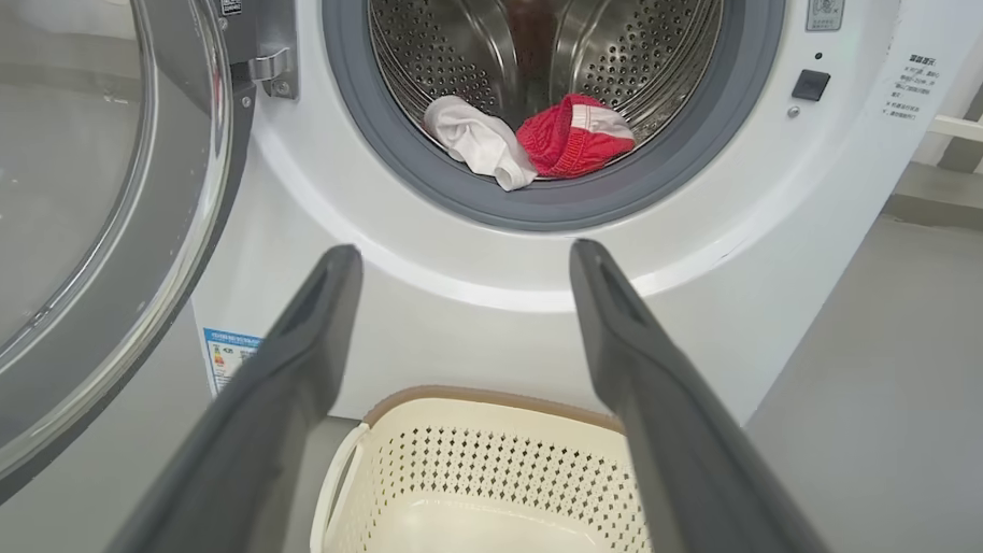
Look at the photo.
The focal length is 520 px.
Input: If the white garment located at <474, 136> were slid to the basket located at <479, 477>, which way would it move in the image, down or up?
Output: down
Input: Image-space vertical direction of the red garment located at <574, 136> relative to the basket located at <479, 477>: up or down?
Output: up
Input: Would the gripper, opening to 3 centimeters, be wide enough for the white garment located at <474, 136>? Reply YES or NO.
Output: NO
